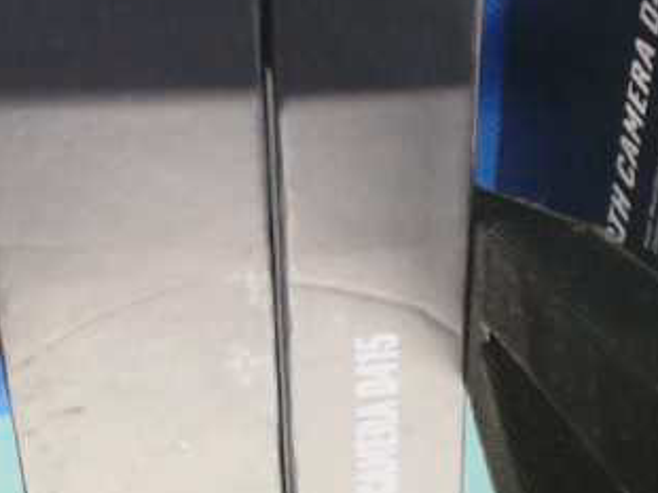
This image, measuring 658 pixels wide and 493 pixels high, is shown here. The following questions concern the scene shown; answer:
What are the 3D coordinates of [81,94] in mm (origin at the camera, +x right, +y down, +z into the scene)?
(-25, -15, 135)

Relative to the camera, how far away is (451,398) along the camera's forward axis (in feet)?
0.527

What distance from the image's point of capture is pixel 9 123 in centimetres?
13.6

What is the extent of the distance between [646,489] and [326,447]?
2.32 inches

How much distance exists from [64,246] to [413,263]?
0.126ft

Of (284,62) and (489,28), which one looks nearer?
(284,62)

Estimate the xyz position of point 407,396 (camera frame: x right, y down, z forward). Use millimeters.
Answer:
(9, 17, 160)

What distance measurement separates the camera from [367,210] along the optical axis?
14.7 centimetres

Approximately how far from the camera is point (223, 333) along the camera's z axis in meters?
0.153

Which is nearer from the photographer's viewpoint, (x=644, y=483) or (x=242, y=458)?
(x=644, y=483)

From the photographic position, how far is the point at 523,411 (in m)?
0.148

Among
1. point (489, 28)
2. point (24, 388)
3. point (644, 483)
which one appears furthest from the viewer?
point (489, 28)

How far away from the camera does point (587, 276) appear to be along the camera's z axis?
12.6cm

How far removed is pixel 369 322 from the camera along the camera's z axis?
15.4 cm

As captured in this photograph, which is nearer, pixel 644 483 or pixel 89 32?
pixel 644 483

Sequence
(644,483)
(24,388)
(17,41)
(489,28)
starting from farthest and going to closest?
1. (489,28)
2. (24,388)
3. (17,41)
4. (644,483)

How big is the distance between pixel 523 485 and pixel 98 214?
0.053 meters

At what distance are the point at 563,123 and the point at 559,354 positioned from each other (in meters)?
0.088

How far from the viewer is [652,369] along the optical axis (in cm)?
10.9

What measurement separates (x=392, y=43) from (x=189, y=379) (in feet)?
0.153

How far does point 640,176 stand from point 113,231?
76 mm

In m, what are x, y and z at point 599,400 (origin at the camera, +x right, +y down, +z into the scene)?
(0.024, 0.014, 0.123)

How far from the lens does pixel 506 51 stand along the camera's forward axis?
9.62 inches
